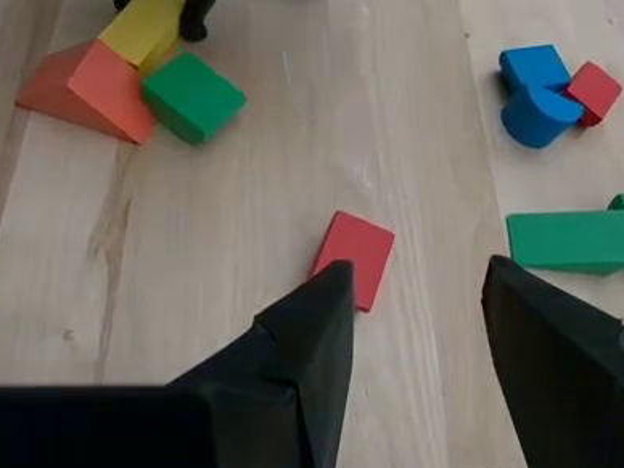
A tight bounding box around the red block @ (357, 242) must grow to also include the small green block @ (193, 98). Which side edge has to be pushed outward, the left or right one? Format: JSON
=> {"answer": "left"}
If only the right half of the picture were kept, would the yellow block @ (139, 34) be cropped out? Format: JSON
=> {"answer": "yes"}
If the photo were read like a map with north at the top, which of the small green block @ (193, 98) or the red block @ (357, 242) would be further north? Format: JSON
=> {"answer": "the small green block"}
Which side of the frame, right or left, would you cut away to lose the yellow block @ (139, 34) while keeping the red block @ (357, 242)? Format: JSON
=> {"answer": "left"}
